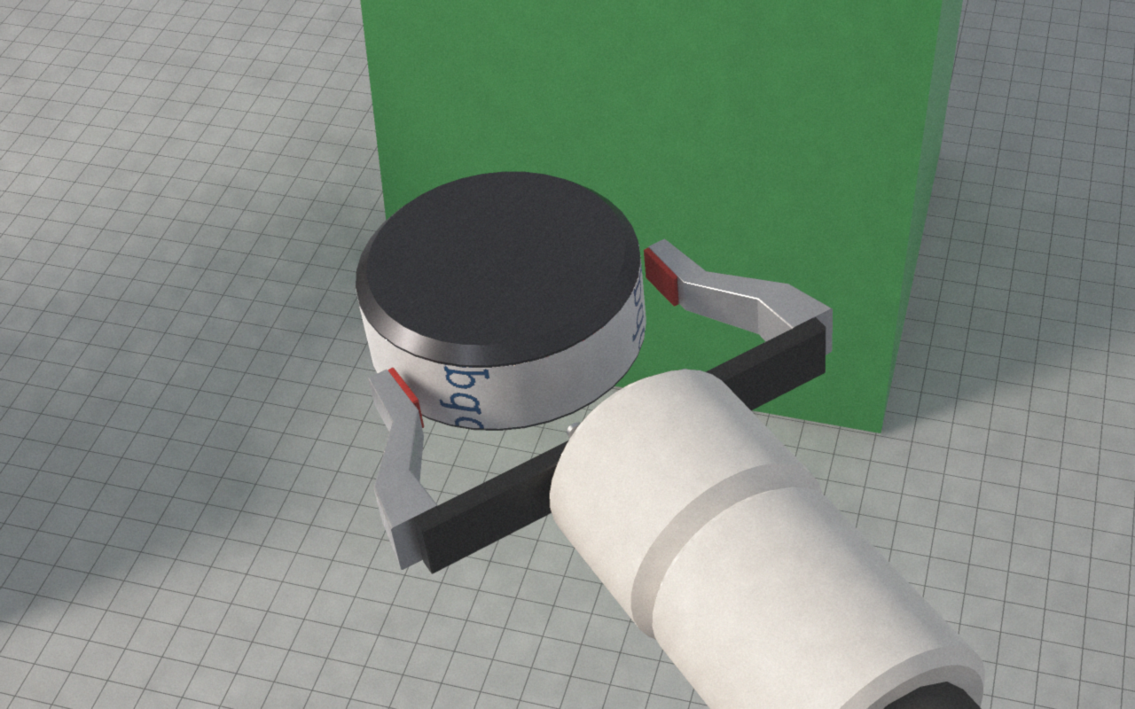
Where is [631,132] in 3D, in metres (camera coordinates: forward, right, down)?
(1.398, 0.050, -0.173)

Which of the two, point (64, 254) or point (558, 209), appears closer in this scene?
point (558, 209)

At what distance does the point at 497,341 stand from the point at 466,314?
0.01 meters

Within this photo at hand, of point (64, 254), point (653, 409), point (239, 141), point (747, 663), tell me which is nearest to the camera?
point (747, 663)

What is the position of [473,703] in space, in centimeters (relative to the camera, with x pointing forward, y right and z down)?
(135.4, -7.1, 26.3)

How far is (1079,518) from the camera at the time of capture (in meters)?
1.48

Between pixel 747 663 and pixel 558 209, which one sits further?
pixel 558 209

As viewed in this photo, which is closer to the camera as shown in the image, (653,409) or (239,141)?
(653,409)

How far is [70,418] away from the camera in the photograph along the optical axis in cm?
158.4

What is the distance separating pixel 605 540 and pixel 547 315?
0.262ft

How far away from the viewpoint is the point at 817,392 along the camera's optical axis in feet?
5.03

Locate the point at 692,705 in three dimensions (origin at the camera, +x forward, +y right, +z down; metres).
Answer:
(1.348, 0.094, 0.264)

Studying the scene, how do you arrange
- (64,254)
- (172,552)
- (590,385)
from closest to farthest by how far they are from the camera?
(590,385)
(172,552)
(64,254)

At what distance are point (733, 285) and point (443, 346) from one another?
8.8 cm

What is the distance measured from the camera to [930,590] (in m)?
1.42

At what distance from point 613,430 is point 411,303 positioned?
0.09 meters

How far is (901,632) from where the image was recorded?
0.41 m

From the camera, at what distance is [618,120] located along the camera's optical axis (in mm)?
1394

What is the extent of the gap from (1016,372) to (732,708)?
1234 millimetres

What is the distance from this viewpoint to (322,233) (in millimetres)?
1764

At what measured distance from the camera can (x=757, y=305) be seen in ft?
1.71

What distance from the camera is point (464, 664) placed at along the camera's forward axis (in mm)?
1381

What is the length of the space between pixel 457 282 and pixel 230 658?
933mm
